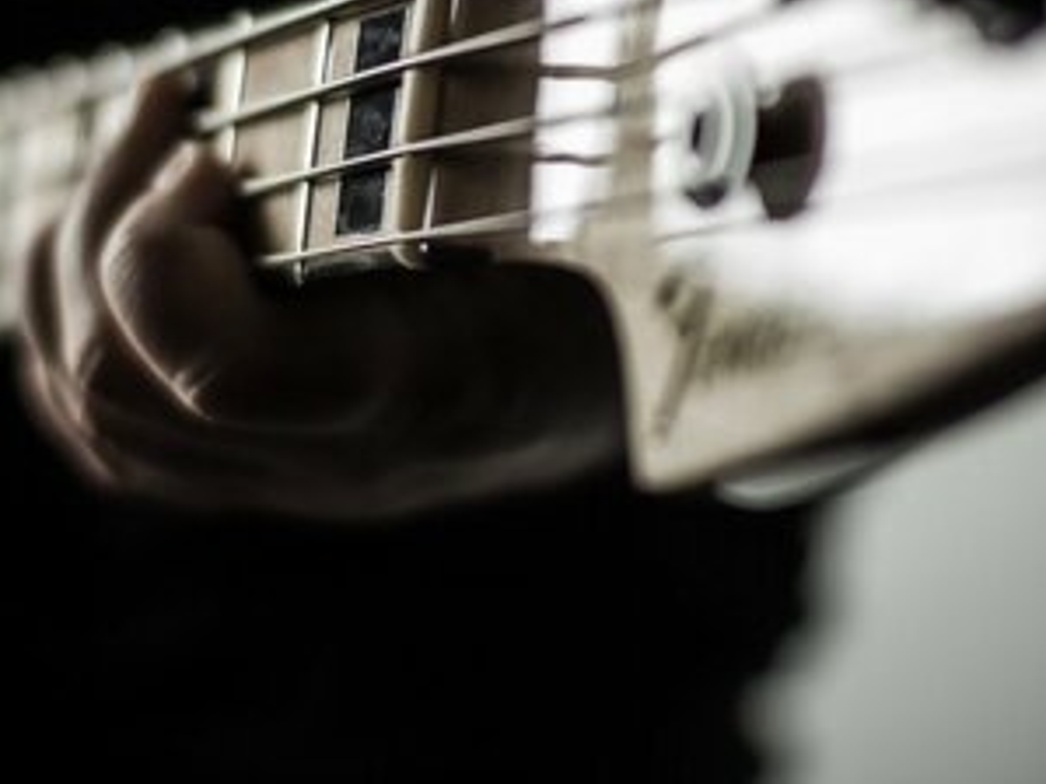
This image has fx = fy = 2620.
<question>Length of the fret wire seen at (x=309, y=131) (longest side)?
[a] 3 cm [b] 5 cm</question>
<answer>b</answer>
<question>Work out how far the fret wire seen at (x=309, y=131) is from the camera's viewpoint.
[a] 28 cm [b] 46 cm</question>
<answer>b</answer>
